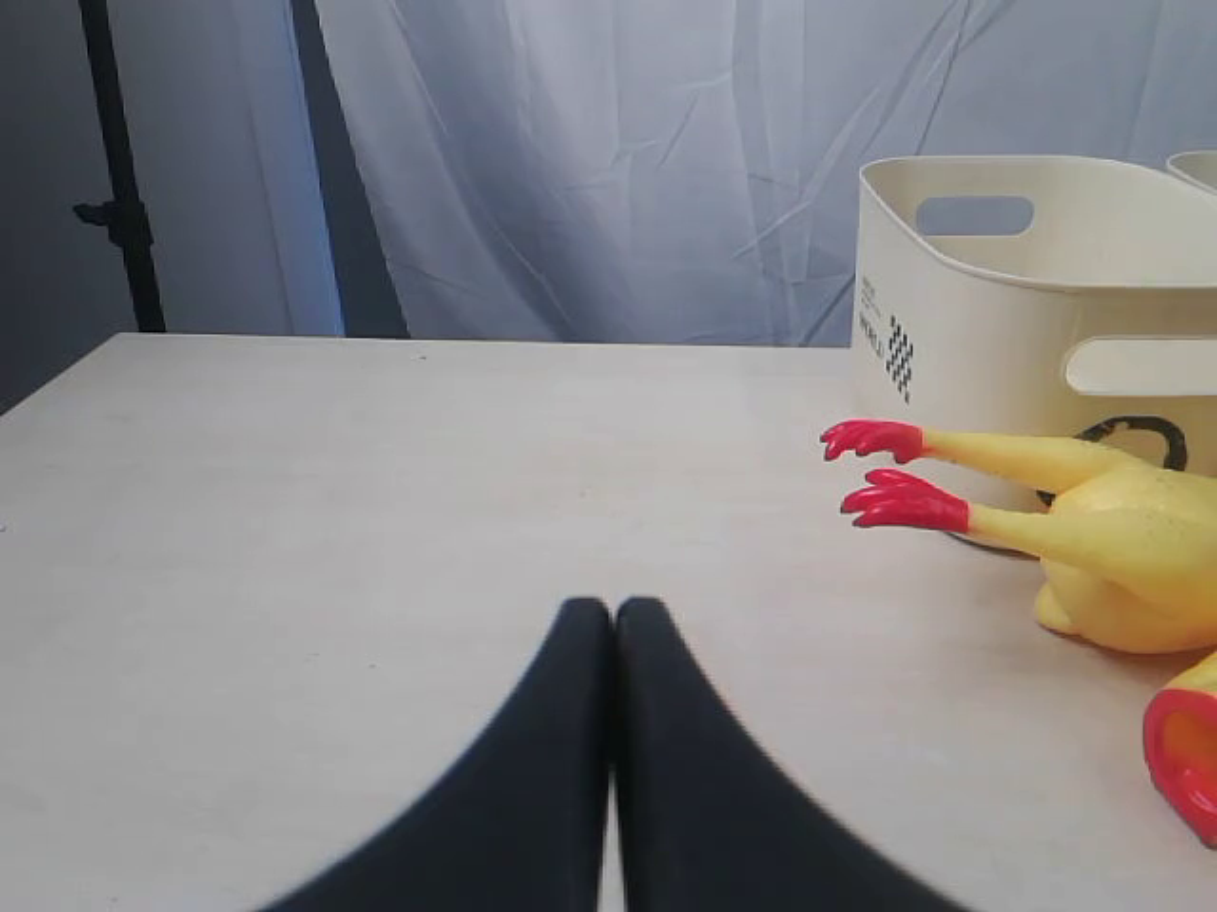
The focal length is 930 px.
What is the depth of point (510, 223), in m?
0.893
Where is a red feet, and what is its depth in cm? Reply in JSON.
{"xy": [868, 437], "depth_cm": 39.0}
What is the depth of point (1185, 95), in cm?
72.6
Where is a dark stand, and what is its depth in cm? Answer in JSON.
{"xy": [124, 217], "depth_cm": 77.0}
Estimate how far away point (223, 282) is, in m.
1.085
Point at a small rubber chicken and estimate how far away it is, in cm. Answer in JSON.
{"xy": [1122, 542], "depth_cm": 35.3}
